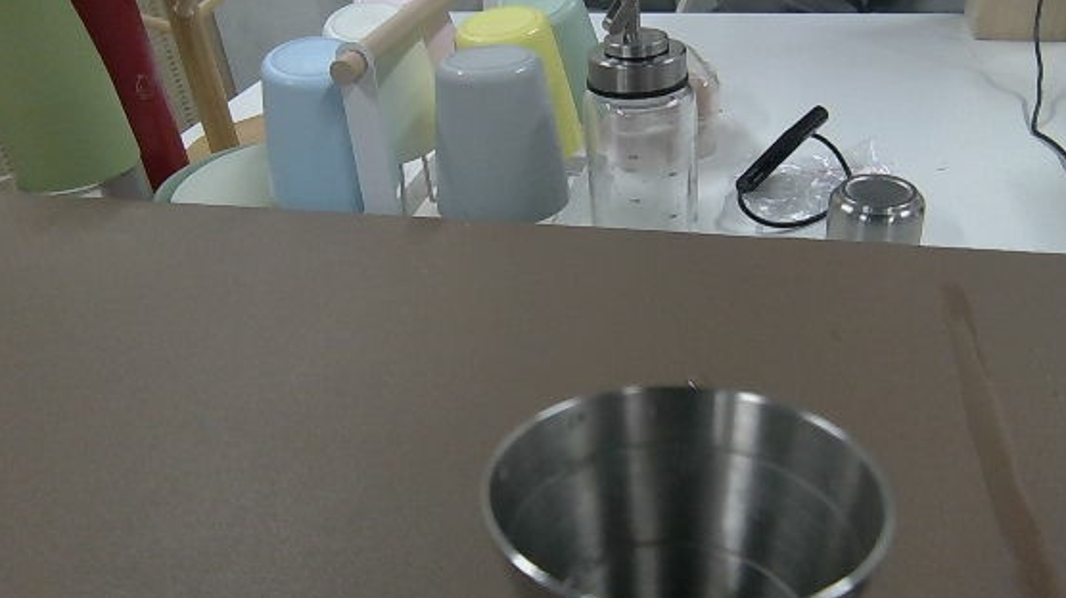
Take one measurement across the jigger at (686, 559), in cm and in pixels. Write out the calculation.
Real size ~ 7.0 cm
Opposite edges: (507, 559), (880, 559)
Size in pixels = 880 - 507 = 373 px
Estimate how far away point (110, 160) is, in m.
0.546
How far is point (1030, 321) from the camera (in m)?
0.343
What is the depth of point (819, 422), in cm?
19.9
